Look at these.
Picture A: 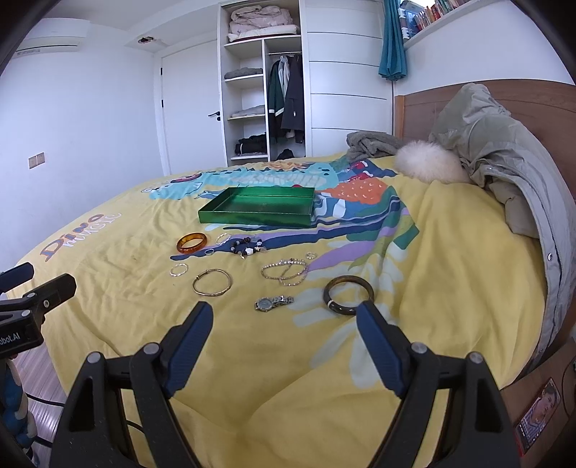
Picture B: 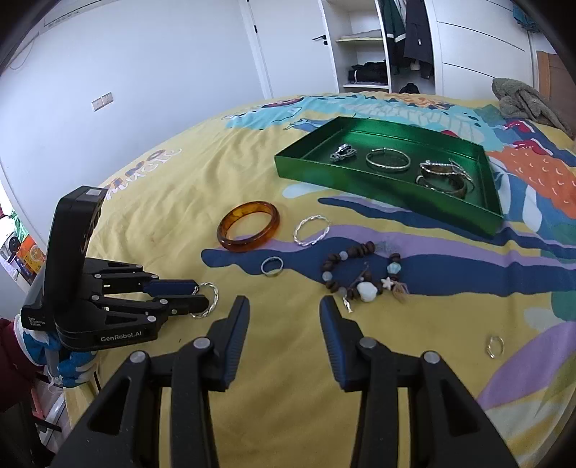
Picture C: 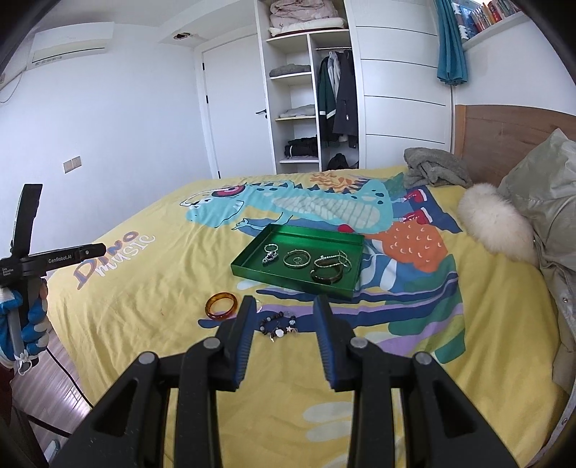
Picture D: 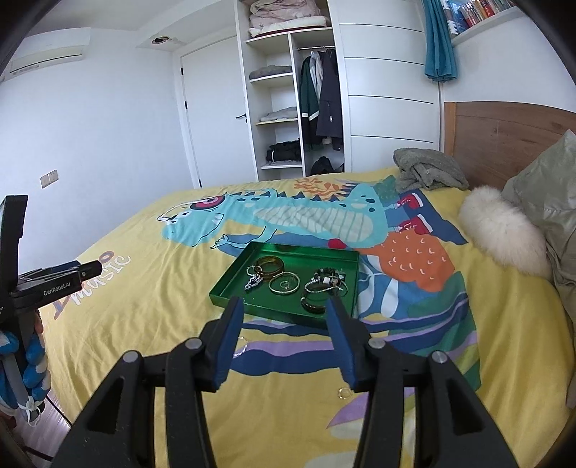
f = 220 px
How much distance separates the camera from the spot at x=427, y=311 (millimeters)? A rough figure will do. 342
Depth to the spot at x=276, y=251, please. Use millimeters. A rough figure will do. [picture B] 214
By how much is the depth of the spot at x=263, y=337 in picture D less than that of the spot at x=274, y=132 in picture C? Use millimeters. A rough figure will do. 1290
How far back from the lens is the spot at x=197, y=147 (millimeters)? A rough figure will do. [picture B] 561
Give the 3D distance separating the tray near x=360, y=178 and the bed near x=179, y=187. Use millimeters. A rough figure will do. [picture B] 321
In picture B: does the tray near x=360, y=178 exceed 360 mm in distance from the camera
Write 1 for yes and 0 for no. 0
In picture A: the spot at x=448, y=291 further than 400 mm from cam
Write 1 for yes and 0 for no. 0
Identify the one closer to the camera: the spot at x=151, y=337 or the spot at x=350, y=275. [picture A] spot at x=151, y=337
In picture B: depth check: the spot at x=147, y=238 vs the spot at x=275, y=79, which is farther spot at x=275, y=79
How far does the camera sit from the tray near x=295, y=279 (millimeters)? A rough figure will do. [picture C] 467
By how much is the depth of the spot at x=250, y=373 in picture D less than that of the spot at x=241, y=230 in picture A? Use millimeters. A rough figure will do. 204
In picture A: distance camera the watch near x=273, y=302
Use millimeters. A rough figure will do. 319
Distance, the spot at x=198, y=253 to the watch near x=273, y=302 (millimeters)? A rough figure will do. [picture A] 220
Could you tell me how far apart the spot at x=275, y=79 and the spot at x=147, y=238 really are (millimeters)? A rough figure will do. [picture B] 2479
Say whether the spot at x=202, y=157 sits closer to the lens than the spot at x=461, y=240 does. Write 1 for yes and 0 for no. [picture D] 0
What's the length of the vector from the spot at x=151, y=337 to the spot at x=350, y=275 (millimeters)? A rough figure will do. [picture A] 325
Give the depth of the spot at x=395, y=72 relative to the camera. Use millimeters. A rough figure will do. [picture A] 1032
